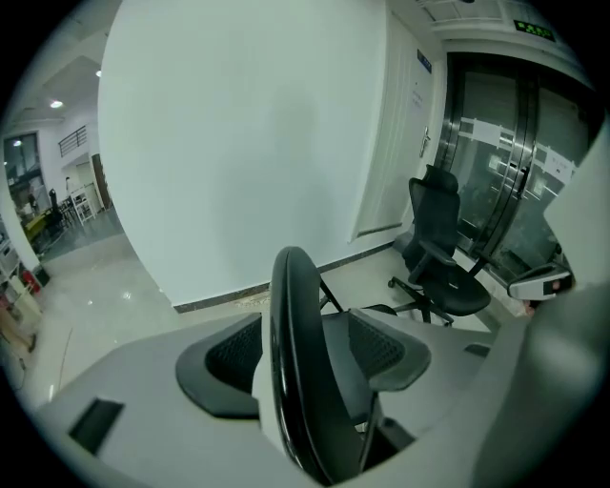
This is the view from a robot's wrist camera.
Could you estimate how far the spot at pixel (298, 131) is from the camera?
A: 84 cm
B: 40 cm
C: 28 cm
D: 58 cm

D

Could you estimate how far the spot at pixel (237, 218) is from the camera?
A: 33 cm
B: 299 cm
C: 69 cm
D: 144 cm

C

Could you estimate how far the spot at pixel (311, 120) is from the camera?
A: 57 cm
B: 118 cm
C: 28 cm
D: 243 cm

A

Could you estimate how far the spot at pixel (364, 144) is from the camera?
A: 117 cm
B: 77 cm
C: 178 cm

B

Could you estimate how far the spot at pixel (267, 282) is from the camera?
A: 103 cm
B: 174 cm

A

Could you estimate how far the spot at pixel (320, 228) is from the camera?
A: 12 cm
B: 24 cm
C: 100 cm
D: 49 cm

C

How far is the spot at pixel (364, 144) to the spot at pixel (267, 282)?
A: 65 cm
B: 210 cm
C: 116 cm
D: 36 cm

C

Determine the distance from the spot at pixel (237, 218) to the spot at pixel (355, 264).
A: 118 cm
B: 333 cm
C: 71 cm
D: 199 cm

A

